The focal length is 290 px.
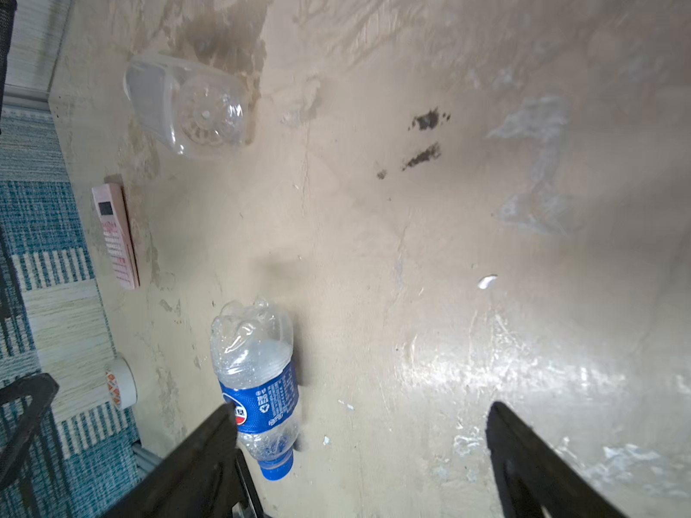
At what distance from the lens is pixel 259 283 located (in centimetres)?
27.9

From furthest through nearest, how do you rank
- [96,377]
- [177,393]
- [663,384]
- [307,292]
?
1. [96,377]
2. [177,393]
3. [307,292]
4. [663,384]

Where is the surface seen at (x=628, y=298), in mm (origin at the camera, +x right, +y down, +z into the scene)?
(121, 16, 118)

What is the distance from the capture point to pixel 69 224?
2.213 feet

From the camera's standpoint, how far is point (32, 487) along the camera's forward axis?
0.575 meters

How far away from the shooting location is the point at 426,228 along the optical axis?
0.169 metres

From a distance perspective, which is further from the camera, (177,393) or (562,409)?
(177,393)

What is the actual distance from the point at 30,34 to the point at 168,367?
58.0 cm

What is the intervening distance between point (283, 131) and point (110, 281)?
1.786 ft

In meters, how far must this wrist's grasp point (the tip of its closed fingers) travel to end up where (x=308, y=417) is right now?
0.198

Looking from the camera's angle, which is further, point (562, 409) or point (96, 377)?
point (96, 377)

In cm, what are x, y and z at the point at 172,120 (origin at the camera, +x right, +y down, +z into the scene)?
(-11.4, -8.7, 20.0)

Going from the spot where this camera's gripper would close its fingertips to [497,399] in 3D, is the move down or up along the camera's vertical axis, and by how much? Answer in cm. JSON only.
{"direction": "down", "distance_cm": 2.4}

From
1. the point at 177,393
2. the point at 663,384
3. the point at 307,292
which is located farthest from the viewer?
the point at 177,393

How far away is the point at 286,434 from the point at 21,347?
2.189ft

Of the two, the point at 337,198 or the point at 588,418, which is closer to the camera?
the point at 588,418

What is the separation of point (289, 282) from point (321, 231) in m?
0.059

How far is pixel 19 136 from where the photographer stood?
2.102ft

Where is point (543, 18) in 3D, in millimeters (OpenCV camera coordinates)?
(86, -97, 119)

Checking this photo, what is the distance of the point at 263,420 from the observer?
228mm

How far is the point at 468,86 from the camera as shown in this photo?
14.2cm

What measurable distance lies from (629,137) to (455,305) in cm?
10.3

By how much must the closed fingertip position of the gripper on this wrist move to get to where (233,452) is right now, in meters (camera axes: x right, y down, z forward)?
(-0.040, 0.009, 0.001)

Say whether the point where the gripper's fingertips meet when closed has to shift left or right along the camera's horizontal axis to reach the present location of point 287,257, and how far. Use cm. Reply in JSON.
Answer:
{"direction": "left", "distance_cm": 5.2}

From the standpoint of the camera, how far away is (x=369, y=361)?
213mm

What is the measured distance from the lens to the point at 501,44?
131mm

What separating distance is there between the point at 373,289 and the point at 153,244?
35.7 cm
